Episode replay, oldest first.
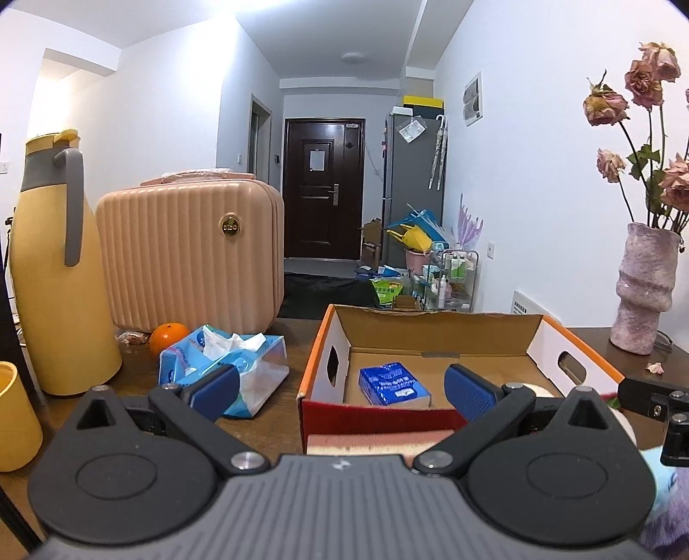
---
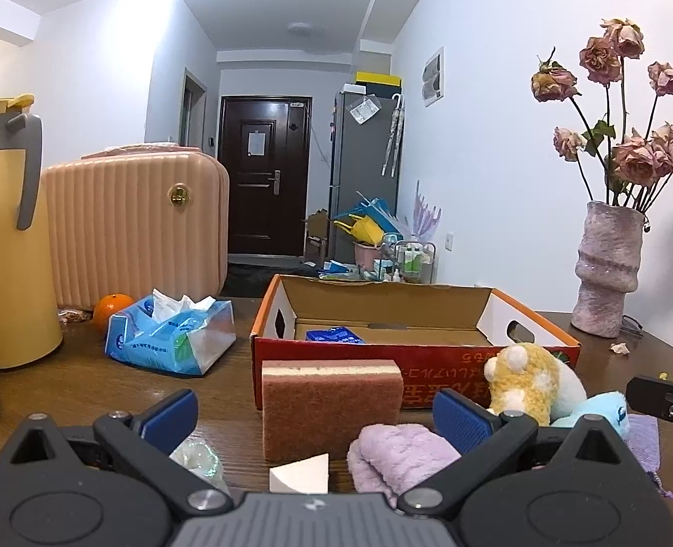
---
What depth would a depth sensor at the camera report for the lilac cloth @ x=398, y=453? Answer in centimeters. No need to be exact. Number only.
19
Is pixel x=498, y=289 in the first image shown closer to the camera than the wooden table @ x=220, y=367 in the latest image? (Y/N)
N
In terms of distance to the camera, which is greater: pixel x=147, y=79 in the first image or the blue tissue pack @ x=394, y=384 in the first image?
pixel x=147, y=79 in the first image
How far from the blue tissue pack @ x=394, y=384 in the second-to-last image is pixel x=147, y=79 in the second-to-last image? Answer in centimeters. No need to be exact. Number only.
336
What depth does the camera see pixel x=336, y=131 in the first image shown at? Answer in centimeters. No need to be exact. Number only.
426
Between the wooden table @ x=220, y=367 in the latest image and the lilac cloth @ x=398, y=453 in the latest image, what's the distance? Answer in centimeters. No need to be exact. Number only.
24
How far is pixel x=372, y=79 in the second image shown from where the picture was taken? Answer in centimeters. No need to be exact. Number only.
295
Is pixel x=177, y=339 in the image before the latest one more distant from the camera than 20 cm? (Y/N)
Y
